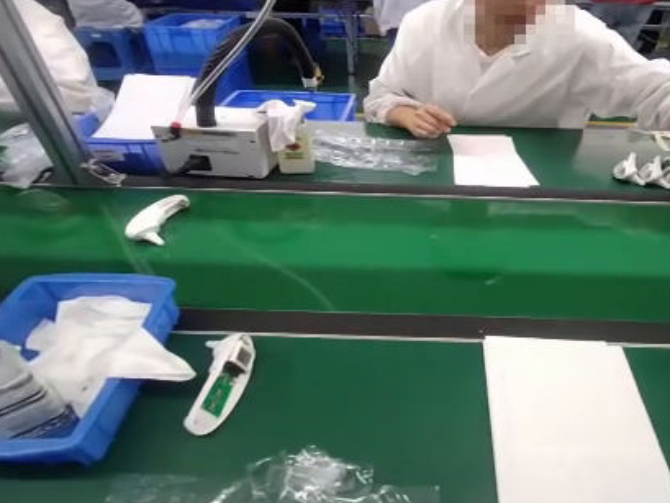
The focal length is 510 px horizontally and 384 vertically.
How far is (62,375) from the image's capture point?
0.472 metres

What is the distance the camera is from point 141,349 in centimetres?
44.3

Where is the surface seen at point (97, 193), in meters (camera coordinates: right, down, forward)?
(-0.374, -0.126, 0.883)

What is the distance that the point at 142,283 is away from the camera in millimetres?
525

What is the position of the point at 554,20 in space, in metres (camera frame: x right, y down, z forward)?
(0.396, -0.553, 0.853)

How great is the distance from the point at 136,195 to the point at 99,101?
0.958 feet

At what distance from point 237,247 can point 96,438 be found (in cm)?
60.9

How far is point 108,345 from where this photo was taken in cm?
47.9

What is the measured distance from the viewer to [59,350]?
1.621 feet

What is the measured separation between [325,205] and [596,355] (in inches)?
24.57

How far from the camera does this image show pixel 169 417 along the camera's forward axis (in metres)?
0.438

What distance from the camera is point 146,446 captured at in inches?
16.79

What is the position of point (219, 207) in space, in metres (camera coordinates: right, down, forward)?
(-0.194, -0.103, 0.921)

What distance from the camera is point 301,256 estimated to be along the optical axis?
100.5 cm

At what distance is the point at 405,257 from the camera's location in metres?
1.031
